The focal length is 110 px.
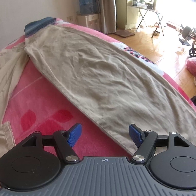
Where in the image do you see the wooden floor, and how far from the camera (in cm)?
(157, 50), 127.5 cm

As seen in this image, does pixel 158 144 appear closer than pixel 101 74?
Yes

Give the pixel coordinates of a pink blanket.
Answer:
[41, 108]

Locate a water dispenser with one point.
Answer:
[88, 21]

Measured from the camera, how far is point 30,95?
26.0 centimetres

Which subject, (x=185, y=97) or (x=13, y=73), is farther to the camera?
(x=13, y=73)

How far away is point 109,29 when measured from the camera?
149.7cm

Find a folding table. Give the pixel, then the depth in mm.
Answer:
(148, 10), 1120 mm

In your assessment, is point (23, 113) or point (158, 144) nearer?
point (158, 144)

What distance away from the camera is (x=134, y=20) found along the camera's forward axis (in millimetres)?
1583

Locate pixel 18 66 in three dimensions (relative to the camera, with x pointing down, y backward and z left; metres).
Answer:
(-0.119, -0.333, 0.303)

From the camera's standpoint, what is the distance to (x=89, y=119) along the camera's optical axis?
0.21m

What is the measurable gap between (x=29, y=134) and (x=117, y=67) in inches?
10.24

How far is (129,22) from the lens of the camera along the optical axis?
1584mm

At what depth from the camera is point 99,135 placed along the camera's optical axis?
0.620ft

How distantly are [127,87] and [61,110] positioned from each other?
148mm

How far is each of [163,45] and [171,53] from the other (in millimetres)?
216

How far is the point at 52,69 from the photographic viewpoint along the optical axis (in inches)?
11.14

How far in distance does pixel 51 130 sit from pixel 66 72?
0.15 meters

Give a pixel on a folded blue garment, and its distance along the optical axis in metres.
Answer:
(37, 26), 0.585 metres

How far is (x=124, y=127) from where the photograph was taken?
0.18m

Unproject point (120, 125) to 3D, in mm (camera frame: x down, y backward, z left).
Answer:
(48, -187, -39)

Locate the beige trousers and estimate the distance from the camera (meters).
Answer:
[98, 78], 0.252 meters
